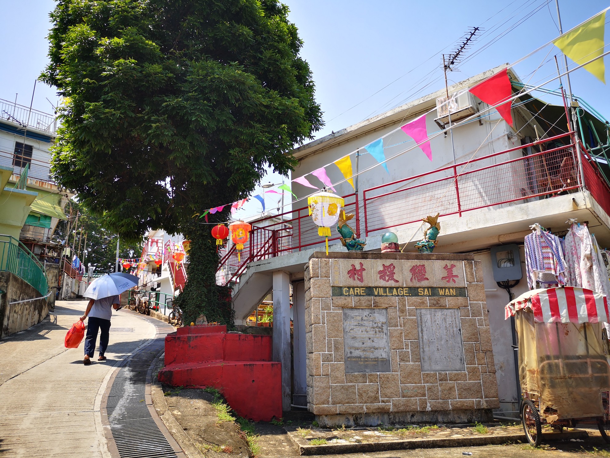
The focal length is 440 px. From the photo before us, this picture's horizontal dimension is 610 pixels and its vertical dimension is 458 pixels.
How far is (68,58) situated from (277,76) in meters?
5.68

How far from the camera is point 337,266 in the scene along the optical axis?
27.0 feet

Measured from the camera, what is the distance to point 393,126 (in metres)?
13.0

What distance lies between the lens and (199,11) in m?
12.1

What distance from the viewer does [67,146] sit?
12211mm

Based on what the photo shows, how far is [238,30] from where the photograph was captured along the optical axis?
1216cm

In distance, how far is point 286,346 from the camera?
1219 cm

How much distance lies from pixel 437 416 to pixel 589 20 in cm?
663

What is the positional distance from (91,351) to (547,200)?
9.35m

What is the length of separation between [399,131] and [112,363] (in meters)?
9.74

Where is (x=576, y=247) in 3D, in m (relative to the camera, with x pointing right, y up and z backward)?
(5.07, -0.34, -8.12)

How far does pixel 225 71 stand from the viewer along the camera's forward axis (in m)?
11.3

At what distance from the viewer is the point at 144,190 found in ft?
43.3

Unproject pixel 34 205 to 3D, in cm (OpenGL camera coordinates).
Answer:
(-1596, 141, -2570)

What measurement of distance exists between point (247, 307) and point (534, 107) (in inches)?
400

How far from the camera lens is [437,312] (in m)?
8.29

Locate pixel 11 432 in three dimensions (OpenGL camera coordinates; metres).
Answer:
(-3.35, -2.32, -4.96)

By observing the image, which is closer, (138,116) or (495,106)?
(495,106)

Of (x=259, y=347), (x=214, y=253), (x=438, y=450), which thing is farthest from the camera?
(x=214, y=253)

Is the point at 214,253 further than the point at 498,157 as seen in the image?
Yes

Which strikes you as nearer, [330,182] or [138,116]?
[138,116]

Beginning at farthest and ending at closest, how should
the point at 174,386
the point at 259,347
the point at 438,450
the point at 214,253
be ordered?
1. the point at 214,253
2. the point at 259,347
3. the point at 174,386
4. the point at 438,450

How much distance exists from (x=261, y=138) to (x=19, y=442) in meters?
8.61
